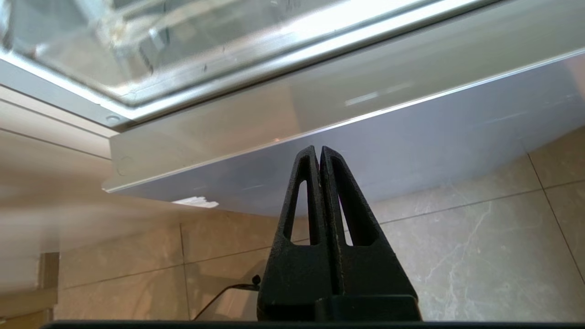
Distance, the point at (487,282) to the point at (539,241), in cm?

roughly 18 cm

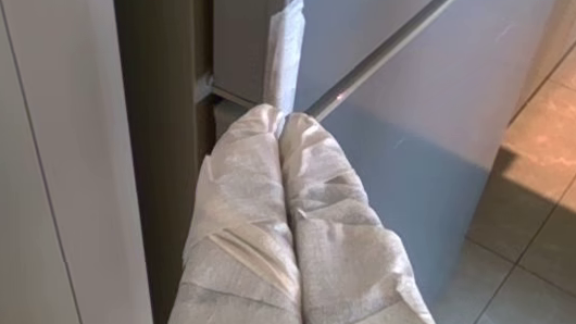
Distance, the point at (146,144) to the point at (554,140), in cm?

roughly 136 cm

